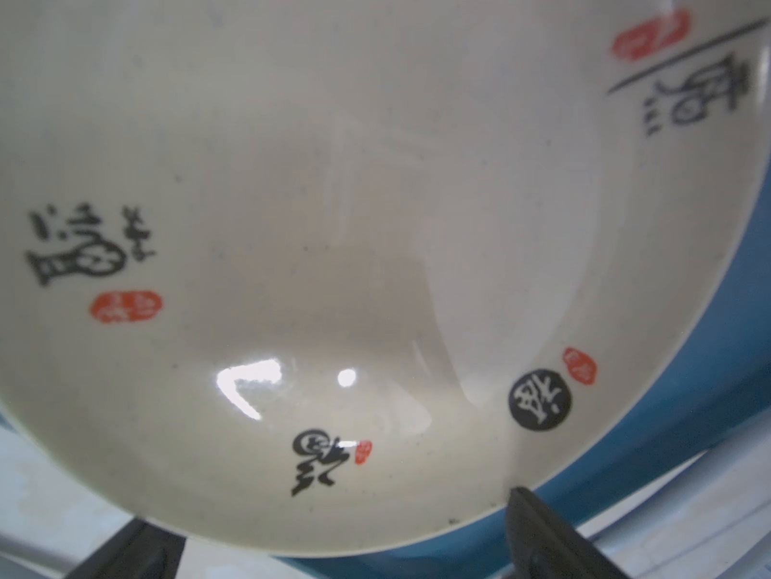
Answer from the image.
Test item: indicate whether the plate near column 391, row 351 is located left or right of the gripper. Right.
Does the robot need to move its hand up or down, as its camera sees things, to point at the plate? Up.
Which way should the end effector shift to line up with the blue tray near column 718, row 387, left or right? Right.
